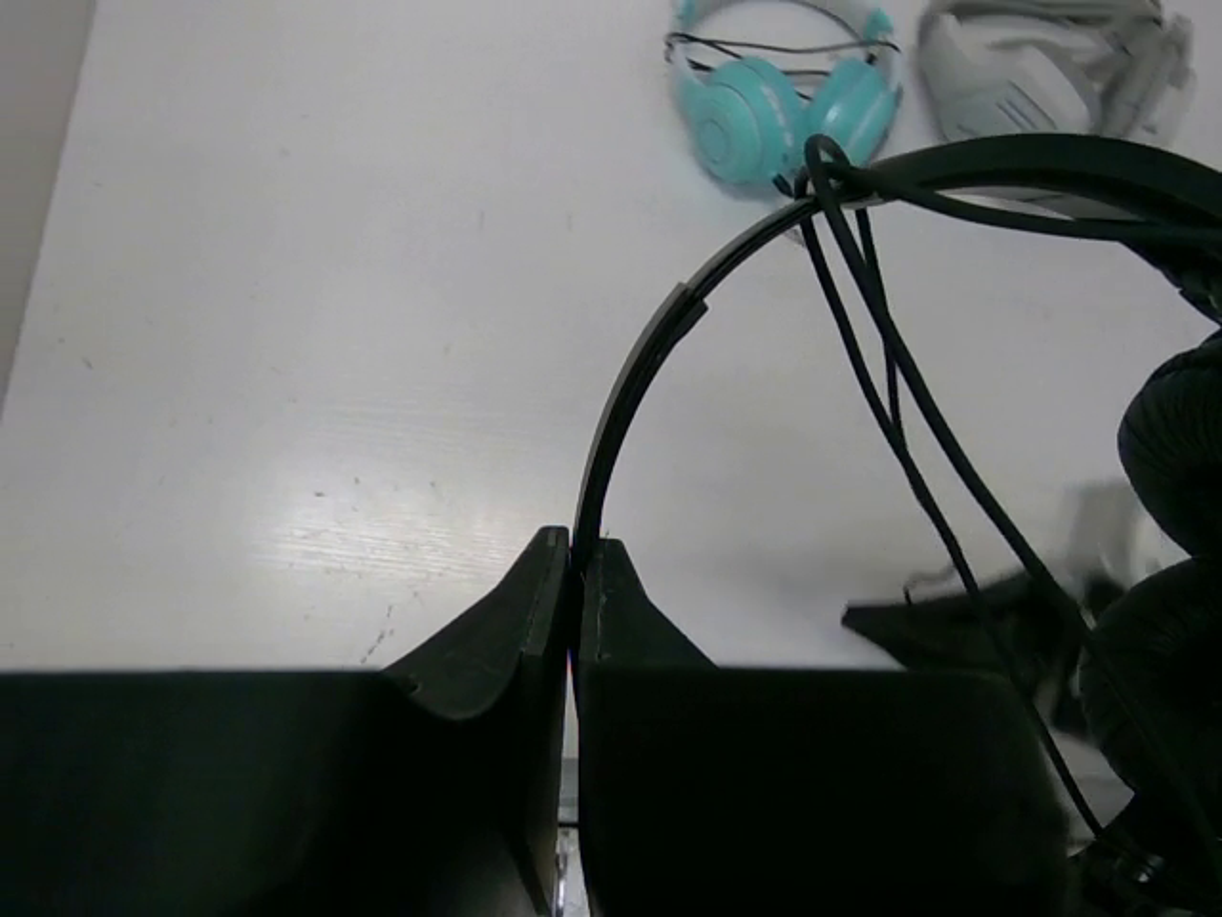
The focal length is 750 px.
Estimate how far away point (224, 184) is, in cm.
53.7
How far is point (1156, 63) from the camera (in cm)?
51.8
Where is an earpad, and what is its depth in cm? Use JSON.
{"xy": [1169, 440], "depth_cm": 15.7}
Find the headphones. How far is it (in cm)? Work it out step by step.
Location: (749, 119)
Edge pixels: (674, 92), (900, 92)
Apparent size = 900 - 674 = 226 px
Actual size ≈ 16.0 cm
Distance from the camera = focal length × actual size / apparent size = 750 × 16.0 / 226 = 53.1 cm
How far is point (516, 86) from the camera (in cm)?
57.4
